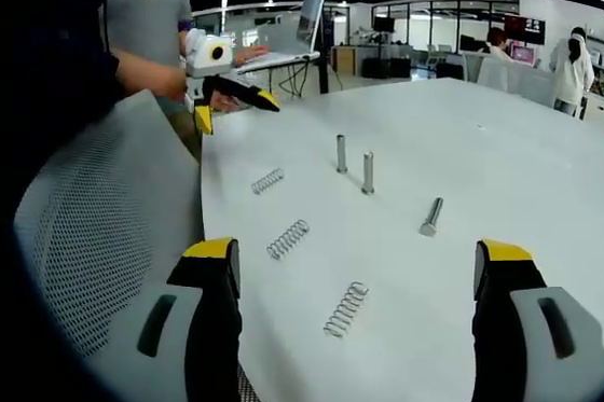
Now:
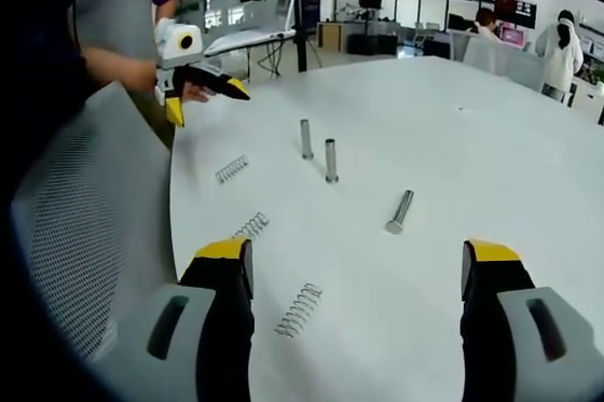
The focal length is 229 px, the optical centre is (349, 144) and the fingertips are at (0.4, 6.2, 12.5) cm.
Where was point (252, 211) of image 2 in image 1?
[293, 219]
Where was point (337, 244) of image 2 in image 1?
[377, 247]
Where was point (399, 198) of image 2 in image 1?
[430, 205]
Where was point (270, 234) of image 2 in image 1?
[310, 240]
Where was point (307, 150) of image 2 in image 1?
[342, 164]
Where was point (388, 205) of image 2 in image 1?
[421, 211]
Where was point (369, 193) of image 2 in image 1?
[402, 202]
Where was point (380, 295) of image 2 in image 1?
[421, 291]
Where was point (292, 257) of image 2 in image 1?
[336, 259]
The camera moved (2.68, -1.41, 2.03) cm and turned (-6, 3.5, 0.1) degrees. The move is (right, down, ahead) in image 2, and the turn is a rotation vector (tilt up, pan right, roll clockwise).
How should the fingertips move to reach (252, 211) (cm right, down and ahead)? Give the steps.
Match in image 1: (293, 219)
Lens distortion: too large to triangulate
Estimated depth ≈ 22.9 cm
Right of the camera ≈ -10.7 cm
Down from the camera ≈ 7.5 cm
From the fingertips = (right, down, depth) - fingertips = (-10.7, 7.5, 22.9) - (0.4, 6.2, 12.5) = (-11.1, 1.3, 10.4) cm
Would closing now pinch that exact spot? no
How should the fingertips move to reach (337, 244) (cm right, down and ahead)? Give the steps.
Match in image 1: (377, 247)
Lens distortion: too large to triangulate
Estimated depth ≈ 19.9 cm
Right of the camera ≈ -1.2 cm
Down from the camera ≈ 9.3 cm
From the fingertips = (right, down, depth) - fingertips = (-1.2, 9.3, 19.9) - (0.4, 6.2, 12.5) = (-1.6, 3.1, 7.4) cm
Would closing now pinch that exact spot? no
